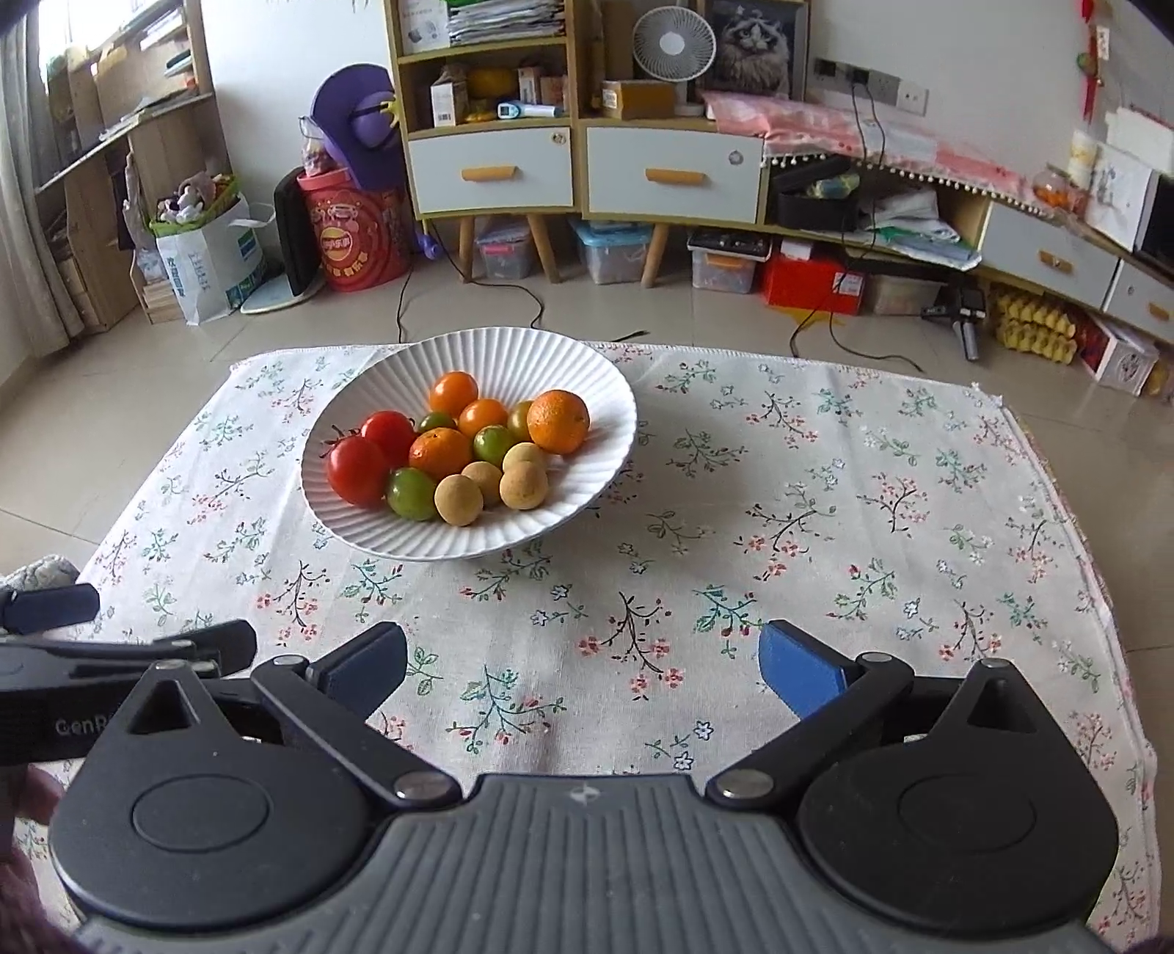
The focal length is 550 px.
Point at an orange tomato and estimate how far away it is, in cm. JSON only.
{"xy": [454, 389], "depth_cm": 34.5}
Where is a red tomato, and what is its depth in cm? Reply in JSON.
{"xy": [389, 428], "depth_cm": 31.0}
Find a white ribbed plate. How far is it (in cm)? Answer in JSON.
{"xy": [515, 365], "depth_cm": 37.6}
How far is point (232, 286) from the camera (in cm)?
126.0
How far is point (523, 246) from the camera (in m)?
1.171
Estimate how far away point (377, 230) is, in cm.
119.2
